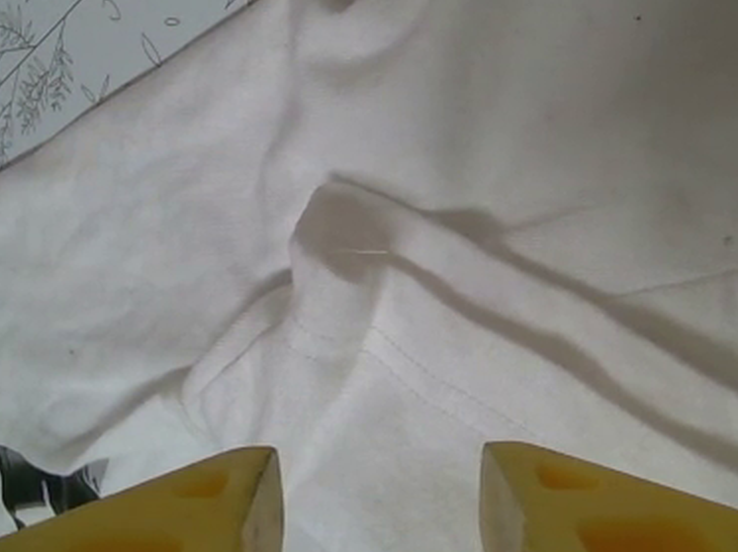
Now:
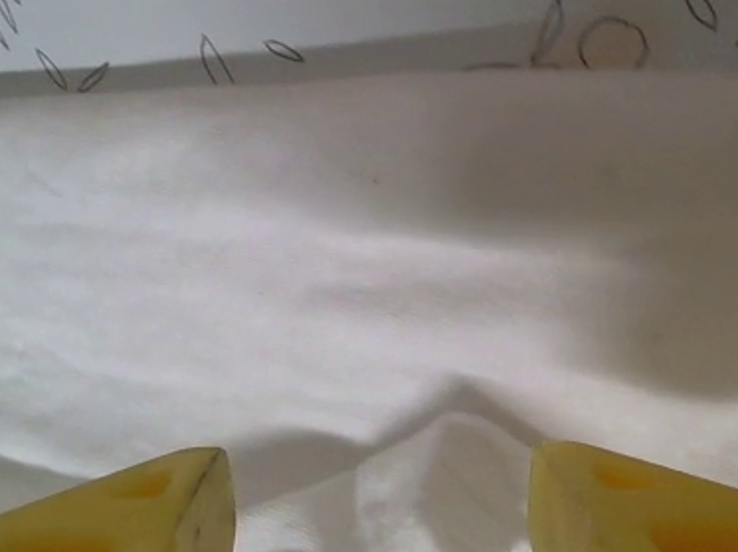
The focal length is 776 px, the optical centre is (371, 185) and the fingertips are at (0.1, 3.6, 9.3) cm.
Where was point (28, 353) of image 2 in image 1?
[135, 288]
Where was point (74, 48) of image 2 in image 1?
[94, 75]
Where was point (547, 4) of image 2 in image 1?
out of view
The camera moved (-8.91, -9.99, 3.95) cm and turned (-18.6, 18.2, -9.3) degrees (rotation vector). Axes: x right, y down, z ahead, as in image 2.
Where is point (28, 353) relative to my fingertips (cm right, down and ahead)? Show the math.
In image 1: (135, 288)
Lens distortion: small
With the camera's turn undone = (135, 288) rotated by (18.6, -18.2, 9.3) degrees = (-179, -43)
Parallax in y = -43 - 353 = -396 px
Pixels from centre = -43 - 185 = -228 px
Depth = (focal length * move down - pixels from centre * move ahead) / parallax = (776 * (-9.99) - (-228) * 3.95) / (-396) = (-7752.24 - (-900.6)) / (-396) = -6851.64 / (-396) = 17.3 cm
Right of the camera = (x - centre x) * depth / focal length = (28 - 371) * 17.3 / 776 = -7.6 cm
Down from the camera = (y - centre y) * depth / focal length = (353 - 185) * 17.3 / 776 = 3.7 cm
From the fingertips = (right, down, depth) - fingertips = (-7.6, 3.7, 17.3) - (0.1, 3.6, 9.3) = (-7.7, 0.1, 8.0) cm
Is that point where the fingertips would close? no
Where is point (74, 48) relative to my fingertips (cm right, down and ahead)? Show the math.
In image 1: (94, 75)
Lens distortion: small
With the camera's turn undone = (94, 75) rotated by (18.6, -18.2, 9.3) degrees = (-243, -348)
Parallax in y = -348 - 48 = -396 px
Pixels from centre = -348 - 185 = -533 px
Depth = (focal length * move down - pixels from centre * move ahead) / parallax = (776 * (-9.99) - (-533) * 3.95) / (-396) = (-7752.24 - (-2105.35)) / (-396) = -5646.89 / (-396) = 14.3 cm
Right of the camera = (x - centre x) * depth / focal length = (74 - 371) * 14.3 / 776 = -5.5 cm
Down from the camera = (y - centre y) * depth / focal length = (48 - 185) * 14.3 / 776 = -2.5 cm
From the fingertips = (right, down, depth) - fingertips = (-5.5, -2.5, 14.3) - (0.1, 3.6, 9.3) = (-5.6, -6.1, 5.0) cm
Is that point where the fingertips would close? no
